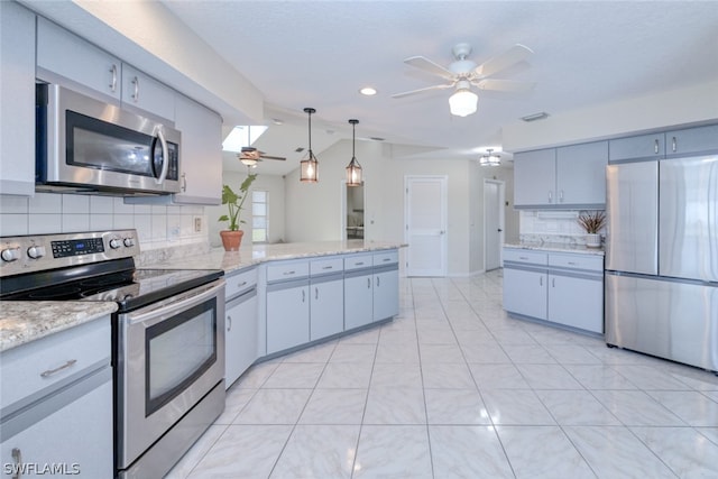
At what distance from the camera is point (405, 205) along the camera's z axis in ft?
23.9

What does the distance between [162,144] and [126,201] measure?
547 millimetres

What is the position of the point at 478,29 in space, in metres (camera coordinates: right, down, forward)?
(0.72, -1.26, 2.23)

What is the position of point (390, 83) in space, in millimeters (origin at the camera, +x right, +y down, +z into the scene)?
(266, -1300, 3102)

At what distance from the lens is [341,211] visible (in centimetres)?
859

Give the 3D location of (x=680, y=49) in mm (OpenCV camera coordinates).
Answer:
(2132, -1258, 2469)

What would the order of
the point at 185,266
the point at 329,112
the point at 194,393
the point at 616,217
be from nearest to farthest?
the point at 194,393 → the point at 185,266 → the point at 616,217 → the point at 329,112

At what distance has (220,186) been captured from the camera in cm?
298

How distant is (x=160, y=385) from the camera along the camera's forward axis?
1.65 meters

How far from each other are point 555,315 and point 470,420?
226 centimetres

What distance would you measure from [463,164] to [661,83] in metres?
4.11

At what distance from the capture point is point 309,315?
10.7ft

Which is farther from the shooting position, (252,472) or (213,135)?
(213,135)

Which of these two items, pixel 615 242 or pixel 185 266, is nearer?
pixel 185 266

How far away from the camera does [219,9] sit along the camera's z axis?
6.65ft

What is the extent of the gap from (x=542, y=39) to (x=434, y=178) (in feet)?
16.0

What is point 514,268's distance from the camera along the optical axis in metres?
4.32

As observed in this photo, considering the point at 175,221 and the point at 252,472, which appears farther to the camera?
the point at 175,221

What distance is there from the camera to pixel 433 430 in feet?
6.79

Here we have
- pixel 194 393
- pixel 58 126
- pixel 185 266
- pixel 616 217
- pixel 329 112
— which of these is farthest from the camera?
pixel 329 112

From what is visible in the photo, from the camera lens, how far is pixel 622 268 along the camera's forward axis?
3322mm

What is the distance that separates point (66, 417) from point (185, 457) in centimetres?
82

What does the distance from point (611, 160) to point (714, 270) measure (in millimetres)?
1392
